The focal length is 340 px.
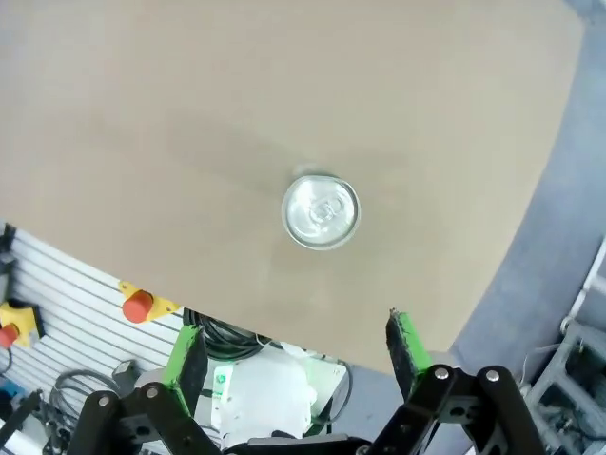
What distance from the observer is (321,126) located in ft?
1.109

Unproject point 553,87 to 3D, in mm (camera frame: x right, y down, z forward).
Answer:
(324, -184, 334)

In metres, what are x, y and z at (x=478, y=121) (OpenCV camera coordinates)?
(0.200, -0.122, 0.343)

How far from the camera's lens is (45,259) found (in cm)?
49.7

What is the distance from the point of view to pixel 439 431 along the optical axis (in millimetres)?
1628

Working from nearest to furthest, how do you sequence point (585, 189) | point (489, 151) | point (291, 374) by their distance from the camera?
1. point (489, 151)
2. point (291, 374)
3. point (585, 189)

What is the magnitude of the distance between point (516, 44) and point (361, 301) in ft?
1.223

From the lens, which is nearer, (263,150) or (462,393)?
(462,393)

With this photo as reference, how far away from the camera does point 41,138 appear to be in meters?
0.318

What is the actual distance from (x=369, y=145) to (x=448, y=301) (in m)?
0.218

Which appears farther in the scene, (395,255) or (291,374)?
(291,374)

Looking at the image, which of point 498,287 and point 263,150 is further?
point 498,287

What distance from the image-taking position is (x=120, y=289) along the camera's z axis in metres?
0.516

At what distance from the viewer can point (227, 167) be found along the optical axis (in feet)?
1.128

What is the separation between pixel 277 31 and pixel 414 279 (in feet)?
1.029

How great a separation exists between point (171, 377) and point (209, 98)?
0.946 feet

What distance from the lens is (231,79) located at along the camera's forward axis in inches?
12.62

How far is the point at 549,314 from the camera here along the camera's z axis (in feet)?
4.954

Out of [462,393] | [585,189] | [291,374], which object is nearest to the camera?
[462,393]

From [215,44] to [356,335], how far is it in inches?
14.46

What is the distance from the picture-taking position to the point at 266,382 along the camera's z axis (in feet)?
1.598

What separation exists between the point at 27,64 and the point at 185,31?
22.0cm

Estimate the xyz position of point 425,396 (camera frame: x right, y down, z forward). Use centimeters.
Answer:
(3.9, 5.3, 9.5)
